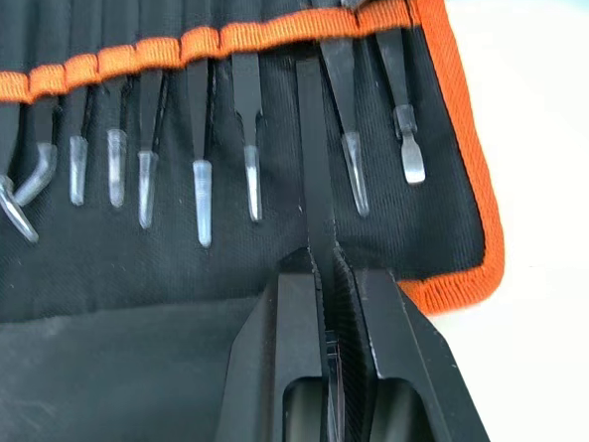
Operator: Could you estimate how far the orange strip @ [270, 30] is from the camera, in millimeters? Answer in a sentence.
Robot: The estimated depth of the orange strip @ [270, 30] from the camera is 119 millimeters.
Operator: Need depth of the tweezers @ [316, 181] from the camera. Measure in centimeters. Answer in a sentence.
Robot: From the lens, the tweezers @ [316, 181] is about 11 centimeters away.
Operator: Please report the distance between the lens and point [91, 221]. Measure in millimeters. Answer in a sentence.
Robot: Point [91, 221] appears at a camera distance of 123 millimeters.
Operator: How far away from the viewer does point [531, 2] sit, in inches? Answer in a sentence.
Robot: The distance from the camera to point [531, 2] is 5 inches.
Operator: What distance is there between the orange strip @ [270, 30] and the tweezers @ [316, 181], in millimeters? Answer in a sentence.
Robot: The direct distance between the orange strip @ [270, 30] and the tweezers @ [316, 181] works out to 49 millimeters.
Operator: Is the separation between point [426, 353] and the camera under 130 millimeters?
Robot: yes
